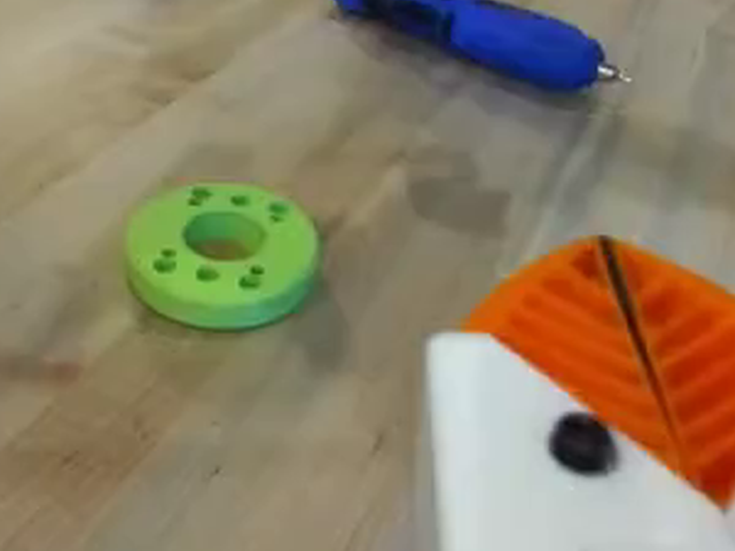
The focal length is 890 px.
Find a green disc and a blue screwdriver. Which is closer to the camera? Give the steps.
Green disc: pixel (221, 236), depth ~ 43.3 cm
Blue screwdriver: pixel (535, 50), depth ~ 59.0 cm
Compare the depths: 43.3 < 59.0
Closer to the camera: green disc
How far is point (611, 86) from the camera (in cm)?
64.1
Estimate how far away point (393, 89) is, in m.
0.588
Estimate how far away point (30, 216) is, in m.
0.432
